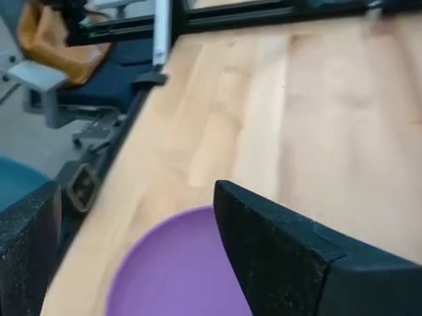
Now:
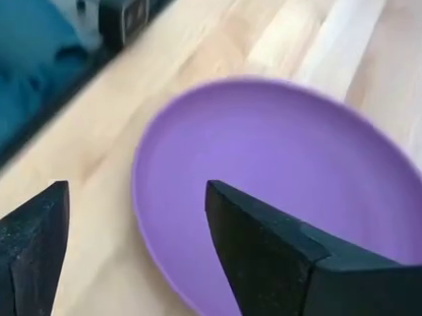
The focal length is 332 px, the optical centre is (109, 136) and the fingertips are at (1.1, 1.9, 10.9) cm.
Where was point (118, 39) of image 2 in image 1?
[77, 210]
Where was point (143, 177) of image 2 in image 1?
out of view
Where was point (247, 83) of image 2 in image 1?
[188, 216]
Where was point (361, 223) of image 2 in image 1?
out of view
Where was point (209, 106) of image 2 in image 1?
[161, 247]
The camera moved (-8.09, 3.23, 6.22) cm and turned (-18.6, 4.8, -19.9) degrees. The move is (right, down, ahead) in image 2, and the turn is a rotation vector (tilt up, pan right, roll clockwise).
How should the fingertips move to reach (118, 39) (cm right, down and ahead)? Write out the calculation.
Same point in image 1: (77, 210)
Lens distortion: small
Without the rotation = (77, 210) rotated by (18.6, -4.8, 19.9) degrees = (45, 83)
Shift in x = 45 - 118 = -73 px
Pixels from centre = 45 - 109 = -64 px
Depth = (focal length * move right - pixels from centre * move ahead) / shift = (332 * (-8.09) - (-64) * 6.22) / (-73) = (-2685.88 - (-398.08)) / (-73) = -2287.8 / (-73) = 31.3 cm
Right of the camera = (x - centre x) * depth / focal length = (118 - 109) * 31.3 / 332 = 0.8 cm
Down from the camera = (y - centre y) * depth / focal length = (39 - 136) * 31.3 / 332 = -9.1 cm
Offset = (right, down, depth) - fingertips = (0.8, -9.1, 31.3) - (1.1, 1.9, 10.9) = (-0.3, -11.0, 20.4) cm
Between the fingers? no
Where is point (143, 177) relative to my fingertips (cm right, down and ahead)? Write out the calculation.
Same point in image 1: out of view, so can't triangulate
Depth by eye: about 23.9 cm
Right of the camera = (x - centre x) * depth / focal length = (143 - 109) * 23.9 / 332 = 2.4 cm
Down from the camera = (y - centre y) * depth / focal length = (177 - 136) * 23.9 / 332 = 3.0 cm
Offset = (right, down, depth) - fingertips = (2.4, 3.0, 23.9) - (1.1, 1.9, 10.9) = (1.3, 1.1, 13.0) cm
Between the fingers? no
